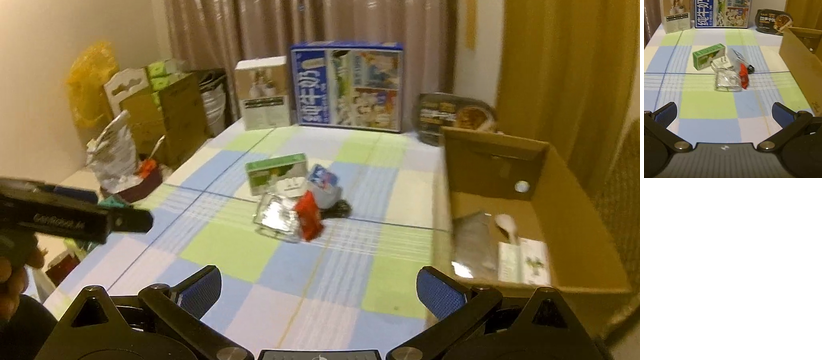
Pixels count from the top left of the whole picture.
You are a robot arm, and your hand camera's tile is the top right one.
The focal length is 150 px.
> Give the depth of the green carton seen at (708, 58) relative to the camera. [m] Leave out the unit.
0.481
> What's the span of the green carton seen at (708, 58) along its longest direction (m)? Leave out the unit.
0.117
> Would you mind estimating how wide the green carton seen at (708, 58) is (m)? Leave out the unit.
0.053
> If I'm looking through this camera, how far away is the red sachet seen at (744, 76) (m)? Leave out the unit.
0.414
